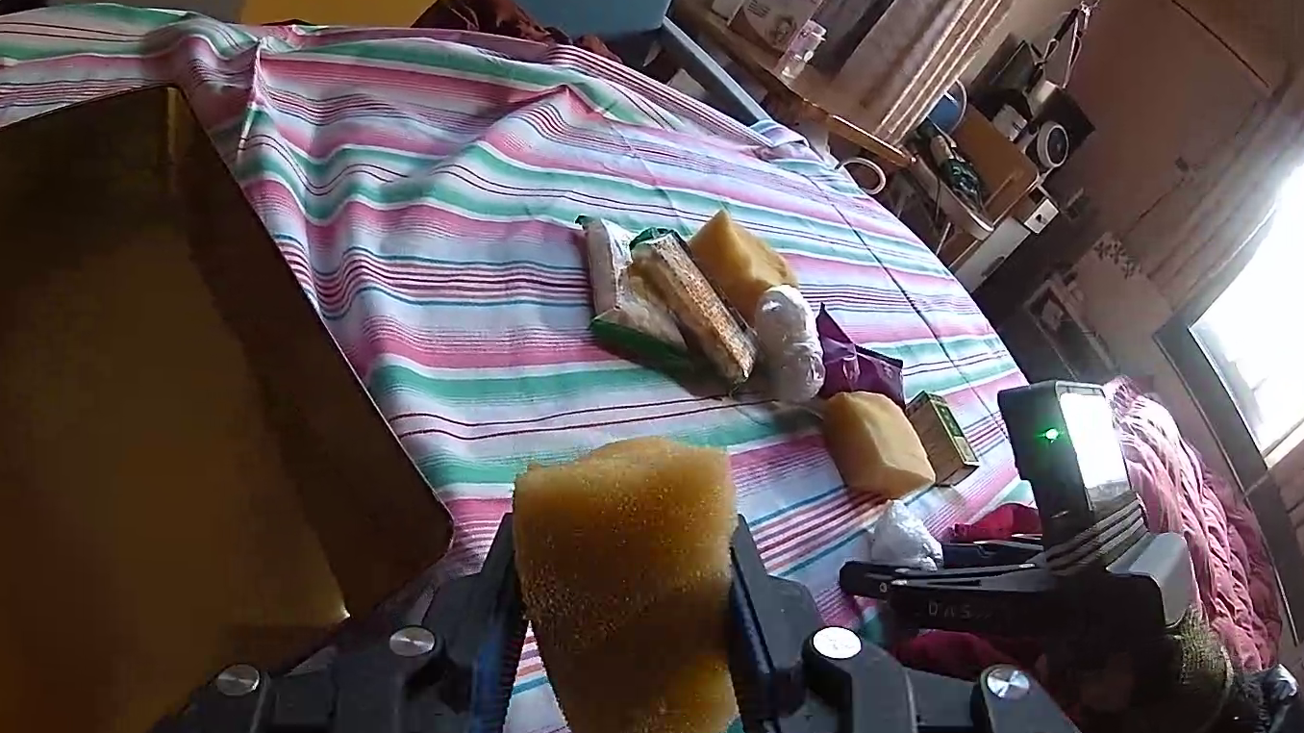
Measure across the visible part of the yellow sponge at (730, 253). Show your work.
Real size ~ 6.0 cm
Opposite edges: (704, 225), (765, 290)
Size in the image = sqrt((765 - 704)**2 + (290 - 225)**2) = 89 px
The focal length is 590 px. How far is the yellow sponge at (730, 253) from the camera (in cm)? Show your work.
Depth = focal length * real size / size in the image = 590 * 6.0 / 89 = 39.8 cm
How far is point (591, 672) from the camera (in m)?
0.095
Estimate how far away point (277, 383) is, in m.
0.209
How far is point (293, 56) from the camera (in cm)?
34.0
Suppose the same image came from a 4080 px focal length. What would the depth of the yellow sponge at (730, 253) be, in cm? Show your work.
Depth = focal length * real size / size in the image = 4080 * 6.0 / 89 = 275.1 cm
